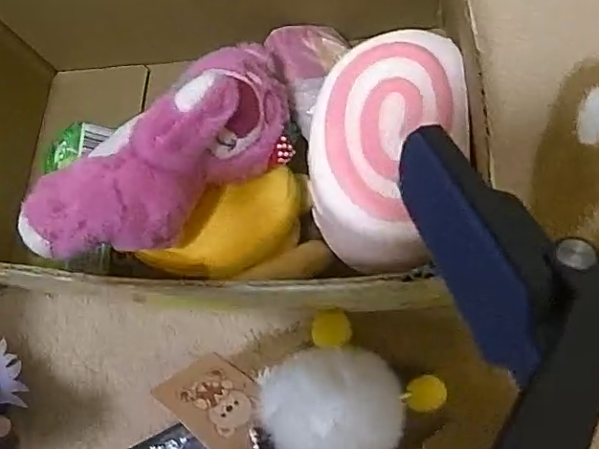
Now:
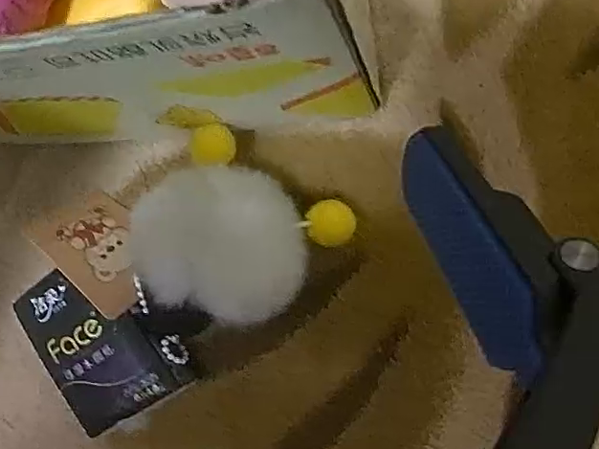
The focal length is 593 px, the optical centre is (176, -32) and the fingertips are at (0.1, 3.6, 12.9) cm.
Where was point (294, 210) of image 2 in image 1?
[397, 384]
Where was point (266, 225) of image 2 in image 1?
[379, 402]
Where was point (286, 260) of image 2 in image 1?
[390, 427]
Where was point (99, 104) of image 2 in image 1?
[247, 300]
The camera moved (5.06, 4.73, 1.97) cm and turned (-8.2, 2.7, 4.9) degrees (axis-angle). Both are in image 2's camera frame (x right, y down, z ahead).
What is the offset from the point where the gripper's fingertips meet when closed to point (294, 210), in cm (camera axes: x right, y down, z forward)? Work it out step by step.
Same point in image 1: (397, 384)
Lens distortion: too large to triangulate
Depth by eye ≈ 18.0 cm
Right of the camera ≈ 3.8 cm
Down from the camera ≈ 7.9 cm
From the fingertips = (right, down, depth) - fingertips = (3.8, 7.9, 18.0) - (0.1, 3.6, 12.9) = (3.7, 4.3, 5.1) cm
Between the fingers? no
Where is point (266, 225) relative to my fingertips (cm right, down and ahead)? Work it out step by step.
Same point in image 1: (379, 402)
Lens distortion: too large to triangulate
Depth by eye ≈ 16.4 cm
Right of the camera ≈ 2.7 cm
Down from the camera ≈ 7.7 cm
From the fingertips = (right, down, depth) - fingertips = (2.7, 7.7, 16.4) - (0.1, 3.6, 12.9) = (2.6, 4.1, 3.5) cm
Between the fingers? no
